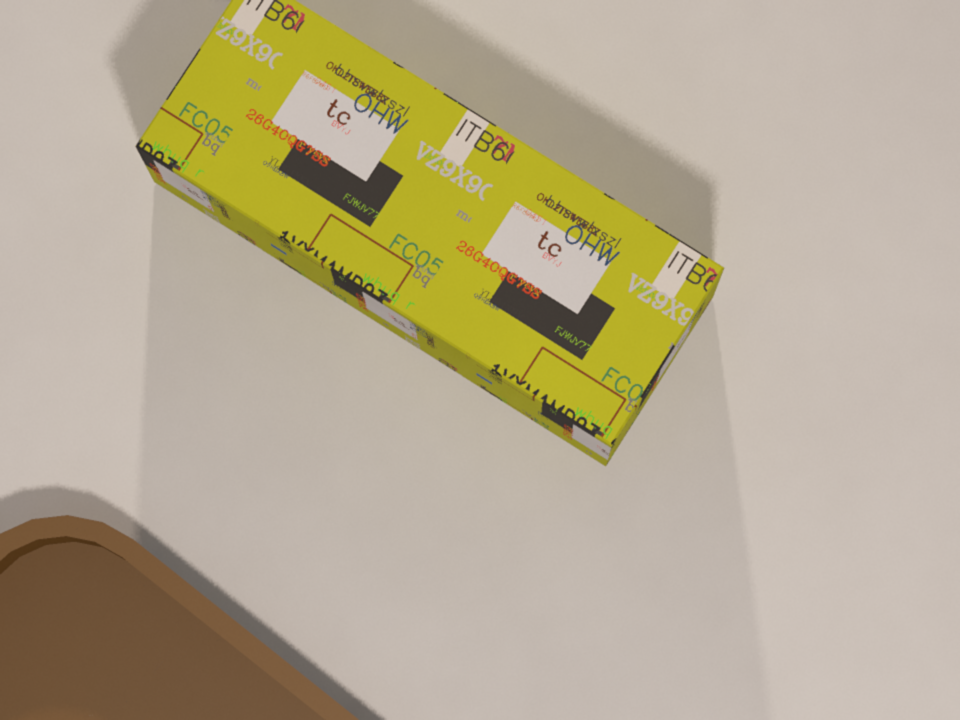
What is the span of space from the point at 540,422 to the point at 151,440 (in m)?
0.142

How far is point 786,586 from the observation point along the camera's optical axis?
130.7cm

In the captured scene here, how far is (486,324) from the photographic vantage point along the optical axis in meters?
1.249

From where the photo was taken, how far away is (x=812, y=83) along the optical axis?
1.331 m

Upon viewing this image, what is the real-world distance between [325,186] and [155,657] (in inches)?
7.30

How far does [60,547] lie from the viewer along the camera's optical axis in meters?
1.307

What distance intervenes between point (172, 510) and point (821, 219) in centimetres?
26.0

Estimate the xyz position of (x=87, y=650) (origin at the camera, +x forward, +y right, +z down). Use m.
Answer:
(1.302, -0.142, 0.105)

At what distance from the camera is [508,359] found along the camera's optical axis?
124.7 cm

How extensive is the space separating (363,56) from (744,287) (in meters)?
0.170

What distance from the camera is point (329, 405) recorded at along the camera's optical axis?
1.317 m

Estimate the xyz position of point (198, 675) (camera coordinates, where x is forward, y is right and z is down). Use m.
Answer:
(1.301, -0.102, 0.114)

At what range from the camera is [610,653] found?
1.304 meters

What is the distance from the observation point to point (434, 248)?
4.108 ft

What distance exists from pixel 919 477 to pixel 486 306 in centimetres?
18.0

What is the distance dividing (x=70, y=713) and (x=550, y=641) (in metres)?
0.175

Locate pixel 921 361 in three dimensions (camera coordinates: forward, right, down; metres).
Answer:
(1.317, 0.161, 0.001)

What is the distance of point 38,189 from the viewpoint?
1.328 m
